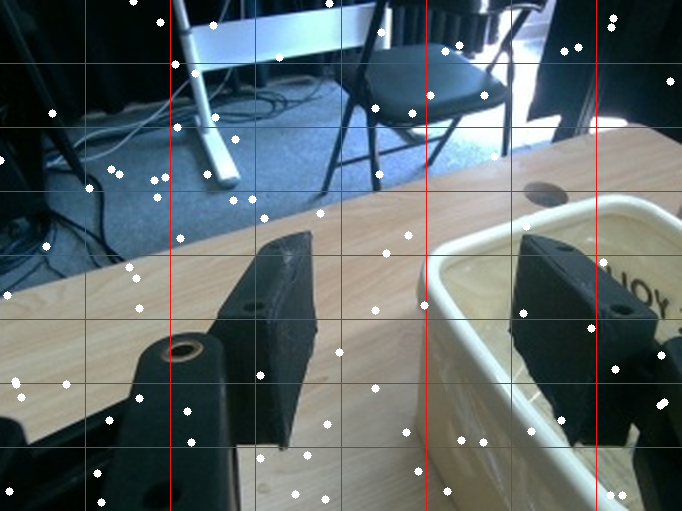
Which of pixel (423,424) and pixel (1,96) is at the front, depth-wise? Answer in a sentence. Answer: Of the two, pixel (423,424) and pixel (1,96), the one nearest the camera is pixel (423,424).
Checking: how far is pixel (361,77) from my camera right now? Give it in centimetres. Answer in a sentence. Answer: The picture puts pixel (361,77) at a depth of 105 centimeters.
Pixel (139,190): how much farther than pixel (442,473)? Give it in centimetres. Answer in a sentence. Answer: Pixel (139,190) is farther from the camera than pixel (442,473) by 131 centimeters.
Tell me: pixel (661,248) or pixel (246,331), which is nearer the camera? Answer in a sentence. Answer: Between pixel (661,248) and pixel (246,331), the one that comes first in depth is pixel (246,331).
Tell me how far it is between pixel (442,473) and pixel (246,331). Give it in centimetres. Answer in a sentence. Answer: Pixel (246,331) lies at a distance from pixel (442,473) of about 26 centimeters.
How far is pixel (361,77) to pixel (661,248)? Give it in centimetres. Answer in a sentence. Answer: The actual distance between pixel (361,77) and pixel (661,248) is close to 90 centimeters.
